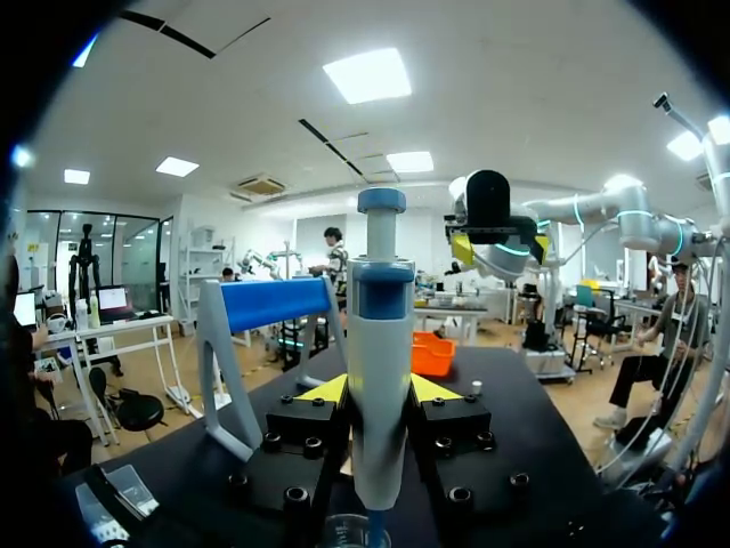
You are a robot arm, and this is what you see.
sensor-to-spot at pixel column 370, row 343 distance: 92 mm
estimated depth of the spot at pixel column 310, row 384: 539 mm
the spot at pixel column 310, row 384 to the spot at pixel column 428, row 368 dist: 316 mm
distance camera to the spot at pixel column 313, row 232: 6175 mm
the spot at pixel column 428, row 368 range from camera: 631 mm
distance between the spot at pixel column 313, row 232 and the spot at pixel column 540, row 130: 5600 mm
3D distance between the spot at pixel column 370, row 343 and the spot at pixel column 485, row 234: 284 mm
